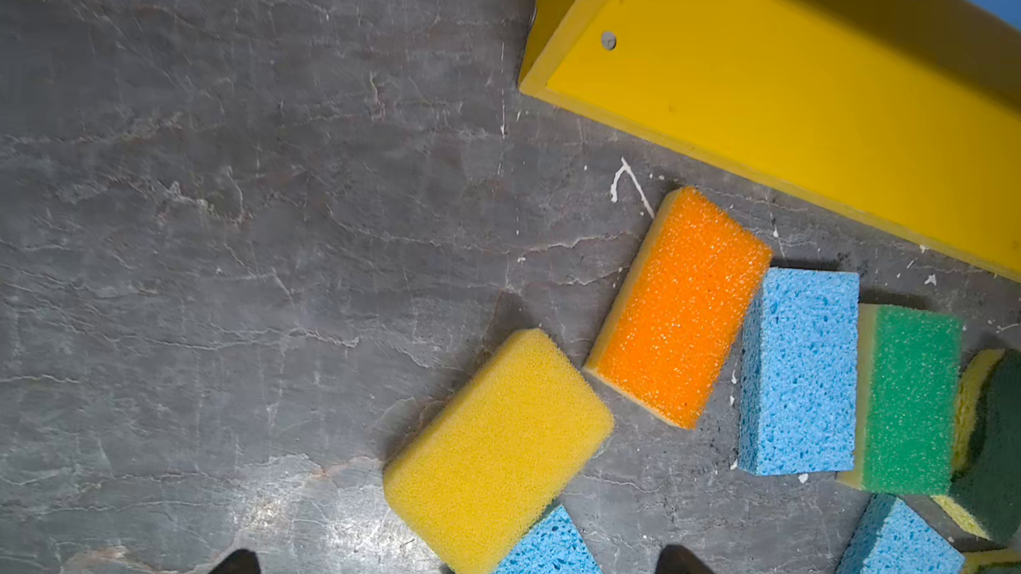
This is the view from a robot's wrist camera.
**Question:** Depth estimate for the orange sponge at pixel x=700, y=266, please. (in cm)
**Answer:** 25.1 cm.

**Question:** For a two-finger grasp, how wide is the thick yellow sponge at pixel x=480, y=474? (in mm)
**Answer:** 73 mm.

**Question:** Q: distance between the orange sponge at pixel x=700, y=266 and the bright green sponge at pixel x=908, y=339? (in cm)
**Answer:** 16.1 cm.

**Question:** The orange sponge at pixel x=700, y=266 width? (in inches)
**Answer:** 2.9 in.

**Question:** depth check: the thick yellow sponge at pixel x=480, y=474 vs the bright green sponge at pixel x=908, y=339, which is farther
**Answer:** The bright green sponge.

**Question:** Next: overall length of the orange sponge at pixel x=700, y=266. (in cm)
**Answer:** 11.5 cm.

